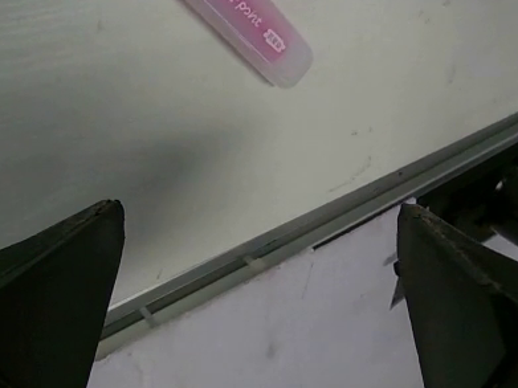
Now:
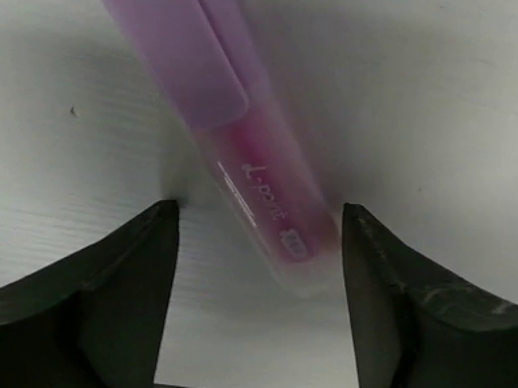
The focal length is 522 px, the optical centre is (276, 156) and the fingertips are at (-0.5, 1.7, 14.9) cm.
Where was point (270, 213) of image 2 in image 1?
[252, 22]
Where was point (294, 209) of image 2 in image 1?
[265, 13]
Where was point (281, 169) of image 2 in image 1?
out of view
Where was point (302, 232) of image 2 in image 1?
[276, 29]
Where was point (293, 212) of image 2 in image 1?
[265, 15]
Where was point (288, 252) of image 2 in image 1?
[272, 48]
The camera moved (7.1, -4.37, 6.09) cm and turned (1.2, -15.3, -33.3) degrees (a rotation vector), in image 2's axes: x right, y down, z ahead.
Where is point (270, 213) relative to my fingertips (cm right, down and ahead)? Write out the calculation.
In image 1: (252, 22)
Lens distortion: small
Corrected for the turn = (252, 22) rotated by (-1.2, 15.3, 33.3) degrees = (464, 77)
Parallax in x = 464 - 270 = 194 px
Pixels from centre = 464 - 276 = 188 px
Depth = (focal length × move right - pixels from centre × move ahead) / parallax = (522 × 7.1 - 188 × 6.09) / 194 = (3706.2 - 1144.92) / 194 = 2561.28 / 194 = 13.2 cm
Right of the camera = (x - centre x) × depth / focal length = (270 - 276) × 13.2 / 522 = -0.2 cm
Down from the camera = (y - centre y) × depth / focal length = (213 - 156) × 13.2 / 522 = 1.4 cm
Offset = (right, down, depth) - fingertips = (-0.2, 1.4, 13.2) - (-0.5, 1.7, 14.9) = (0.3, -0.3, -1.7) cm
Between the fingers? maybe
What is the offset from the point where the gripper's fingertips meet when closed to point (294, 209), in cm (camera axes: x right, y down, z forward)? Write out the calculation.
In image 1: (265, 13)
Lens distortion: small
Corrected for the turn = (265, 13) rotated by (-1.2, 15.3, 33.3) degrees = (481, 76)
Parallax in x = 481 - 294 = 187 px
Pixels from centre = 481 - 276 = 205 px
Depth = (focal length × move right - pixels from centre × move ahead) / parallax = (522 × 7.1 - 205 × 6.09) / 187 = (3706.2 - 1248.45) / 187 = 2457.75 / 187 = 13.1 cm
Right of the camera = (x - centre x) × depth / focal length = (294 - 276) × 13.1 / 522 = 0.5 cm
Down from the camera = (y - centre y) × depth / focal length = (209 - 156) × 13.1 / 522 = 1.3 cm
Offset = (right, down, depth) - fingertips = (0.5, 1.3, 13.1) - (-0.5, 1.7, 14.9) = (1.0, -0.4, -1.8) cm
Between the fingers? maybe
